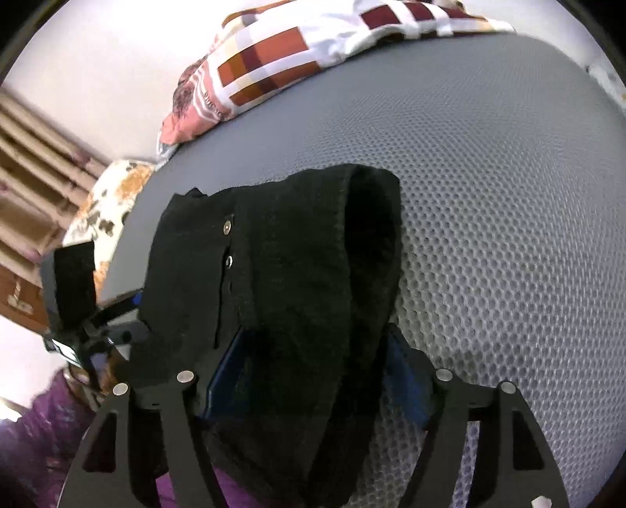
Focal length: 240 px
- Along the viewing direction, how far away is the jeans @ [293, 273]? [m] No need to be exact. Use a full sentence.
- The depth of the jeans @ [293, 273] is 0.11 metres.
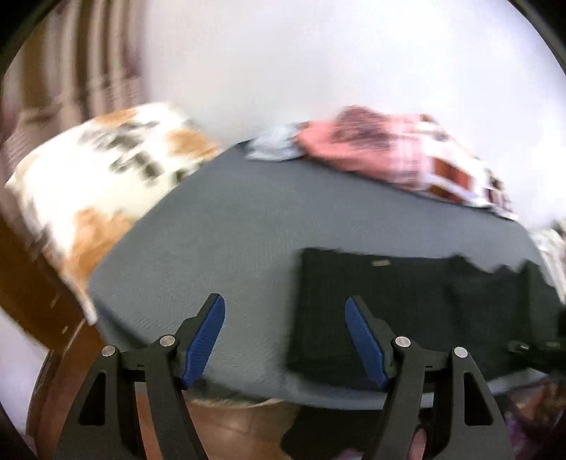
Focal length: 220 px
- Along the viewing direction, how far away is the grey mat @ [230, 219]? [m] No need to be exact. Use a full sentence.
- The depth of the grey mat @ [230, 219] is 0.37 metres.
